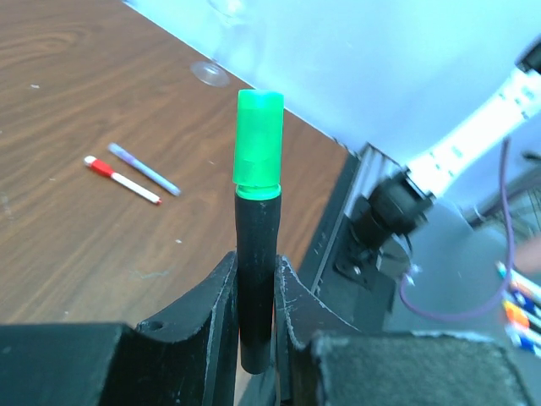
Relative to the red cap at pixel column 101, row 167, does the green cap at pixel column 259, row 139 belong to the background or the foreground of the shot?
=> the foreground
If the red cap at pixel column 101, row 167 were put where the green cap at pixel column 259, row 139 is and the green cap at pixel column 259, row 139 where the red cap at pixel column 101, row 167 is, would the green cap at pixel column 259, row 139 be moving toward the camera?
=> no
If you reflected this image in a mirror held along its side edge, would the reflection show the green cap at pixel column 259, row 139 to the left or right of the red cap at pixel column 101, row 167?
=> left
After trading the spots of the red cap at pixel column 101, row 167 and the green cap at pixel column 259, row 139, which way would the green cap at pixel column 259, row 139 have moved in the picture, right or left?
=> left
